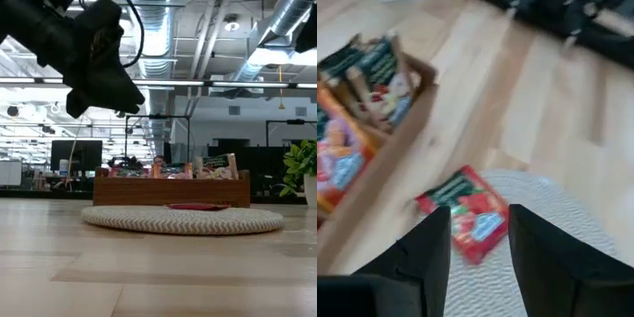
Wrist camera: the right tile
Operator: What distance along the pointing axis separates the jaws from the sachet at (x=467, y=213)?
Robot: 0.128 metres
